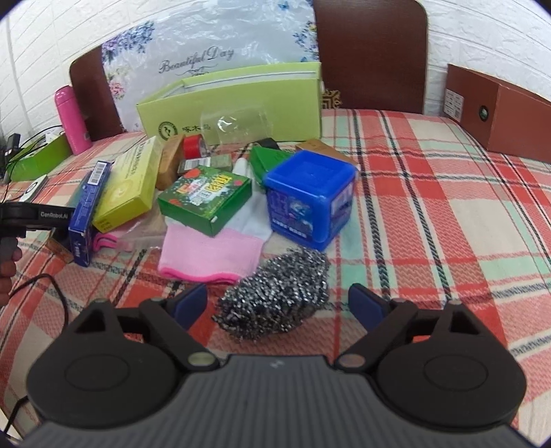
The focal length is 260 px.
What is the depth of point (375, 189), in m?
0.250
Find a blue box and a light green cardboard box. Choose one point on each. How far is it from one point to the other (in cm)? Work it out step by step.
Blue box: at (310, 190), depth ≈ 16.8 cm
Light green cardboard box: at (282, 92), depth ≈ 28.9 cm
Gap in the image plane ≈ 14.1 cm
Depth gap = 28.9 - 16.8 = 12.1 cm
Straight-line distance = sqrt(gap in the image plane^2 + depth gap^2) = sqrt(14.1^2 + 12.1^2) = 18.6 cm
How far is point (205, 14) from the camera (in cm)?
35.0
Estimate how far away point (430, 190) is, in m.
0.240
